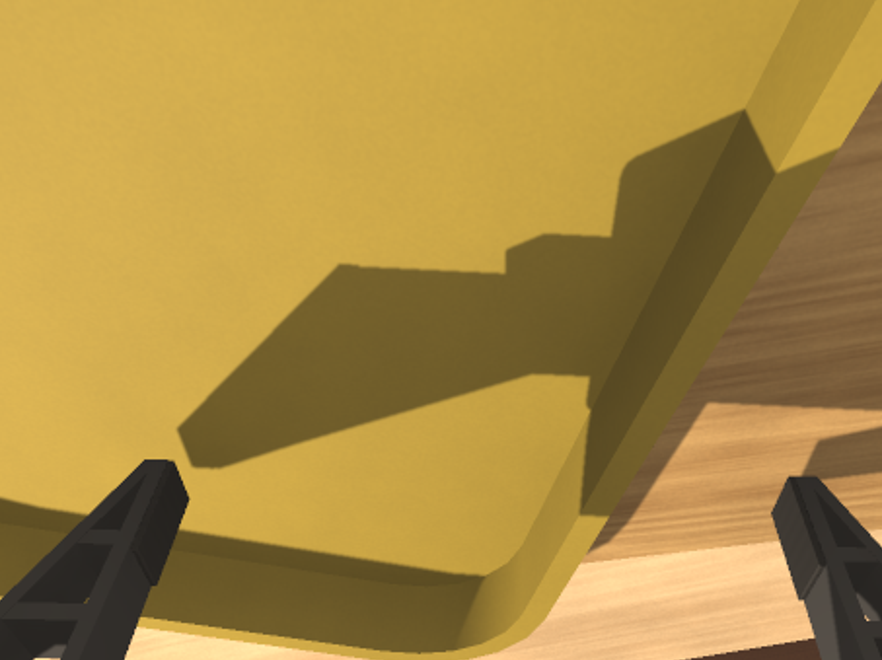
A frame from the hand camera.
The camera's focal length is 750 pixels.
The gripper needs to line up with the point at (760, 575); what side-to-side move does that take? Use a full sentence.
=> The left/right gap between the gripper fingers and the point at (760, 575) measures 63 mm to the right.
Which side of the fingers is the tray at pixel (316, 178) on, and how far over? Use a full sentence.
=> With respect to the gripper tips, the lateral displacement of the tray at pixel (316, 178) is 21 mm to the left.
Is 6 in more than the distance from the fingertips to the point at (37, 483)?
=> Yes
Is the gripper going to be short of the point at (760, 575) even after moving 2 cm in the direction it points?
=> No
